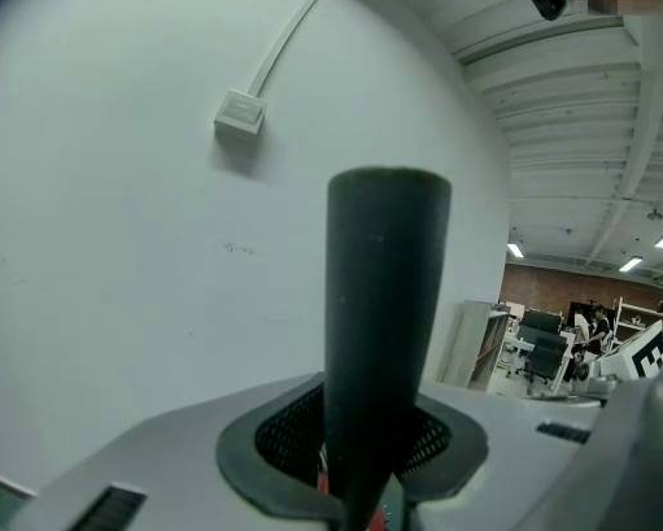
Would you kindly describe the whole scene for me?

A dark, upright cylinder rises in front of a plain white wall, with pale surfaces and a dark, perforated collar around its base. On the right, the view opens into a workspace with office chairs, shelving and a brick-coloured wall under a white ceiling with lights.

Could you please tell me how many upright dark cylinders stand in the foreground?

There is one upright dark cylinder in the foreground.

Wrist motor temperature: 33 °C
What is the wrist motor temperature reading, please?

The wrist motor temperature reads 33 °C.

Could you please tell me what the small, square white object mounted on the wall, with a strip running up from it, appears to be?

It appears to be a light switch.

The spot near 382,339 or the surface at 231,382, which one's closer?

The spot near 382,339

